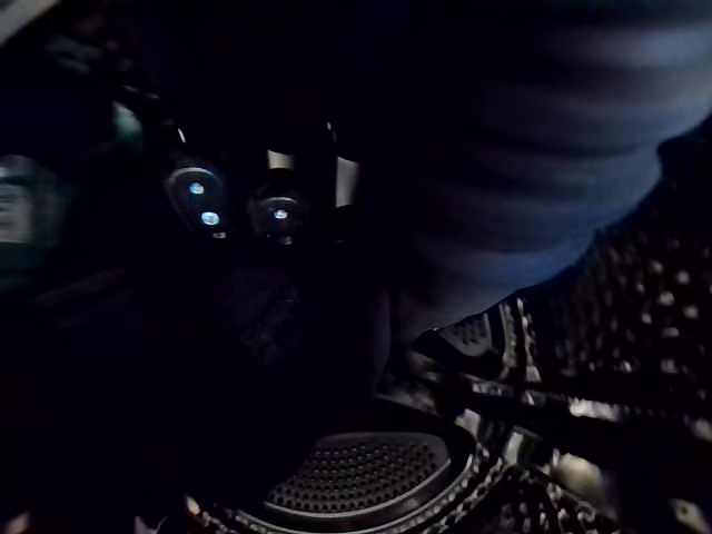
What depth does the camera see the spot at [521, 126] at (mm)?

about 69 millimeters

Given the spot at [332, 487] and the spot at [555, 187], return the one farther from the camera.

the spot at [332, 487]

Is the spot at [557, 260] or the spot at [638, 88] the nearer one?

the spot at [638, 88]

What's the distance to the spot at [552, 241] from the camera position (mm)?

about 80 millimeters

